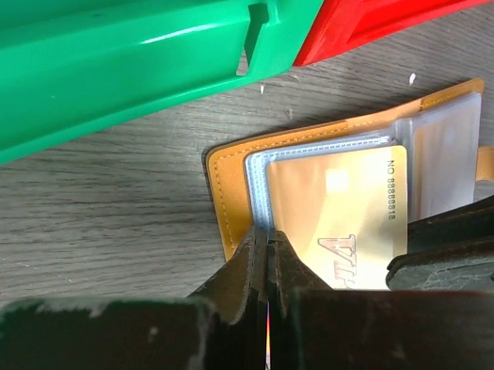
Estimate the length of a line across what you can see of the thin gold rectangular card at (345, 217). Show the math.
Physical size ~ 5.5 cm
Edges: (274, 219), (406, 217)
Size in pixels = sqrt((406 - 274)**2 + (219 - 217)**2) = 132 px
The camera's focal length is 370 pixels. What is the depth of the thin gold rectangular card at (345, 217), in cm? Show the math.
Depth = focal length * physical size / size in pixels = 370 * 5.5 / 132 = 15.4 cm
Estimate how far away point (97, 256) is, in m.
0.125
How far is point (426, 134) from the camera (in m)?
0.164
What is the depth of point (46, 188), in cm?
11.1
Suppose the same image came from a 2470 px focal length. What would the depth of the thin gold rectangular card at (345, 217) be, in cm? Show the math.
Depth = focal length * physical size / size in pixels = 2470 * 5.5 / 132 = 102.9 cm
